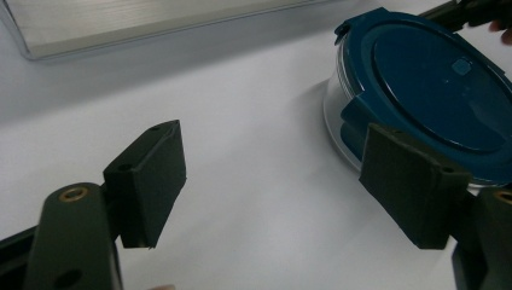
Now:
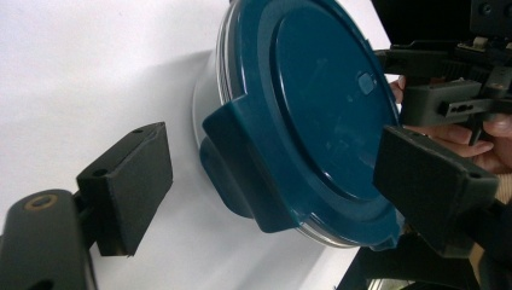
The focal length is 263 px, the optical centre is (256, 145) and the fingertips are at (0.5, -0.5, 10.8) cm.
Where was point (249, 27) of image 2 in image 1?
[355, 55]
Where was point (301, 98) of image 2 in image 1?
[404, 90]
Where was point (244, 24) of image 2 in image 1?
[352, 54]
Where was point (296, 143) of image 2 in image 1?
[409, 117]
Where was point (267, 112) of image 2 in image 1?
[381, 101]
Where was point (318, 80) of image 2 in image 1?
[416, 75]
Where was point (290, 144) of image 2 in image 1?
[404, 118]
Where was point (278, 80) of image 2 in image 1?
[383, 82]
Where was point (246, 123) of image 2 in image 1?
[370, 107]
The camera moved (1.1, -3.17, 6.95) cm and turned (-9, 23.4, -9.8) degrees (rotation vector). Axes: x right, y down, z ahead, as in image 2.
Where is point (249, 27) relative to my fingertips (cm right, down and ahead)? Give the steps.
In image 1: (355, 55)
Lens distortion: small, but the point shifts too little to triangulate reliably
Depth ≈ 9.8 cm
Right of the camera = (x - centre x) × depth / focal length = (249 - 256) × 9.8 / 263 = -0.3 cm
Down from the camera = (y - centre y) × depth / focal length = (27 - 145) × 9.8 / 263 = -4.4 cm
From the fingertips = (right, down, depth) - fingertips = (-0.3, -4.4, 9.8) - (0.5, -0.5, 10.8) = (-0.8, -3.9, -1.0) cm
Between the fingers? no
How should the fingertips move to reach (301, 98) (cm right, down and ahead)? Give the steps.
In image 1: (404, 90)
Lens distortion: small
Corrected for the turn = (404, 90) rotated by (9, -23.4, 9.8) degrees = (296, 71)
Disparity in y = 71 - 98 = -27 px
Pixels from centre = 71 - 145 = -74 px
Depth = (focal length × move down - pixels from centre × move ahead) / disparity = (263 × (-3.17) - (-74) × 6.95) / (-27) = (-833.71 - (-514.3)) / (-27) = -319.41 / (-27) = 11.8 cm
Right of the camera = (x - centre x) × depth / focal length = (301 - 256) × 11.8 / 263 = 2.0 cm
Down from the camera = (y - centre y) × depth / focal length = (98 - 145) × 11.8 / 263 = -2.1 cm
From the fingertips = (right, down, depth) - fingertips = (2.0, -2.1, 11.8) - (0.5, -0.5, 10.8) = (1.5, -1.6, 1.0) cm
Between the fingers? no
